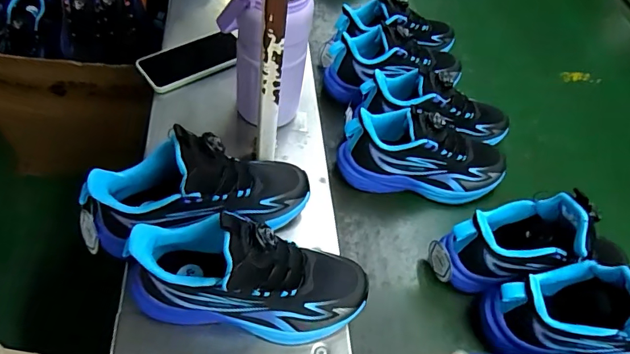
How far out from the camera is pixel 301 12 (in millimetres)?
494

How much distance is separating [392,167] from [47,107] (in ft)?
2.830

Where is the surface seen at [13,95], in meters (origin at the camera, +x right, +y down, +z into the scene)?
(-0.684, -0.185, 1.013)

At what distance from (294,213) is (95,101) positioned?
74.2cm

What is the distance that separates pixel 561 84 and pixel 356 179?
491 mm

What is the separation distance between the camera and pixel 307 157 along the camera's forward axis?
61.5cm

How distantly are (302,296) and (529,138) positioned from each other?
495mm

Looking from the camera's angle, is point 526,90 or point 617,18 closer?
point 526,90

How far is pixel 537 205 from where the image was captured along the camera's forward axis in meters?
0.500

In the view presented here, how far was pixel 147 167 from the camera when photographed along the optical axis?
47.2 cm

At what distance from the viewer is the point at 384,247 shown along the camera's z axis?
0.569 metres

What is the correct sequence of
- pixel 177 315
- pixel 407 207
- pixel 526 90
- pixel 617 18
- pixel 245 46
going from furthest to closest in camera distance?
1. pixel 617 18
2. pixel 526 90
3. pixel 407 207
4. pixel 245 46
5. pixel 177 315

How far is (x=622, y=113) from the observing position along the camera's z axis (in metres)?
0.790

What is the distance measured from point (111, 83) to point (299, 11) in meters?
0.681

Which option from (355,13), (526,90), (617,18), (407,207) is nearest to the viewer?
(407,207)

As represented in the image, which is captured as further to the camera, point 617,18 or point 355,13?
point 617,18

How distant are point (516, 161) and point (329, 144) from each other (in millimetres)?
297

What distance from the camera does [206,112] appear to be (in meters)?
0.671

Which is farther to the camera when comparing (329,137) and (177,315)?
(329,137)

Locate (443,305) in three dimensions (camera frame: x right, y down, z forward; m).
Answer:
(0.151, 0.151, 0.526)

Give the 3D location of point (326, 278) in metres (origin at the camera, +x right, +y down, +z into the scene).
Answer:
(0.012, 0.102, 0.452)

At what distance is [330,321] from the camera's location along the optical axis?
446 mm

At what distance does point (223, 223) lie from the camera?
0.361 m
